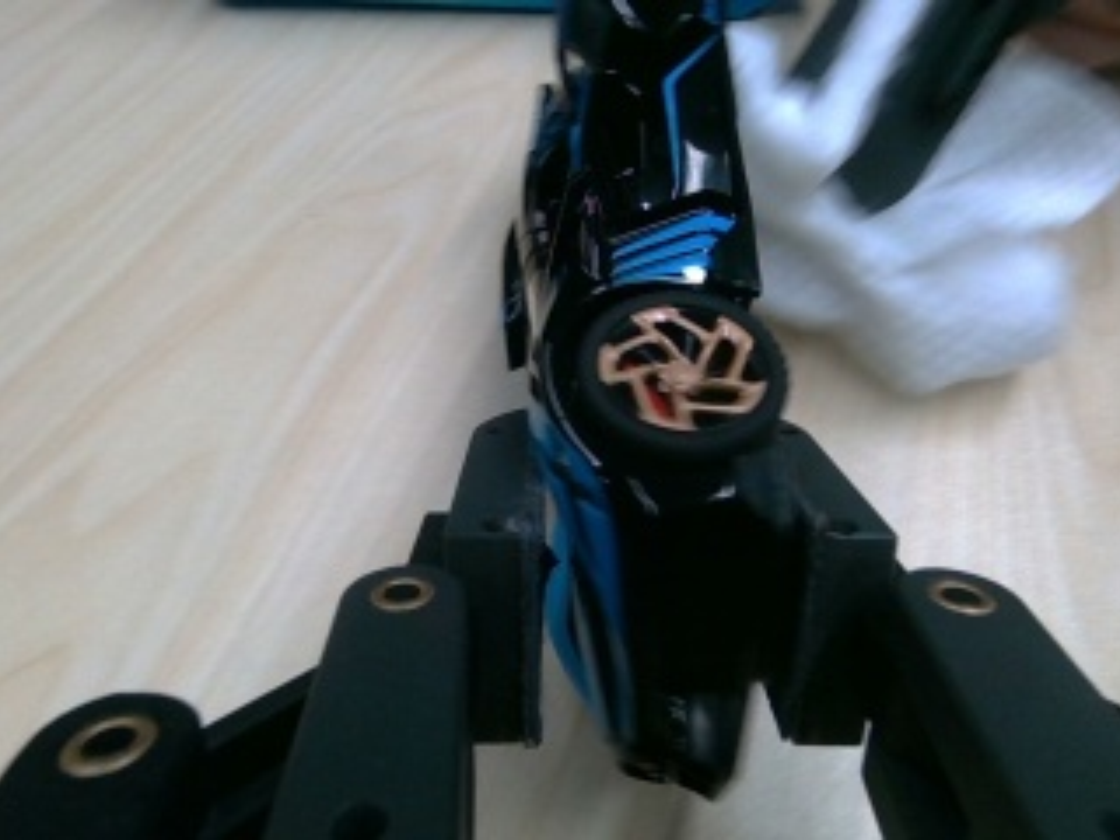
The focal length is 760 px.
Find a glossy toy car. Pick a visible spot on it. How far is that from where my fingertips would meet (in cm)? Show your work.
Where the fingertips would meet: at (631, 470), depth ≈ 11.4 cm
Glossy toy car: at (635, 341), depth ≈ 8.0 cm
Forward = object depth - fingertip depth = 8.0 - 11.4 = -3.4 cm
Right of the fingertips ≈ -0.2 cm
Down from the fingertips ≈ -1.6 cm
Distance = √(forward² + right² + down²) = √((-3.4)² + (-0.2)² + (-1.6)²) = 3.8 cm
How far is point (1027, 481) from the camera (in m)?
0.143
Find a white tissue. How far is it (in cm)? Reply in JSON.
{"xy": [936, 278], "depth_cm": 13.6}
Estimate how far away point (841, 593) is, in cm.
7.2
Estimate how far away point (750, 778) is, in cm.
11.5
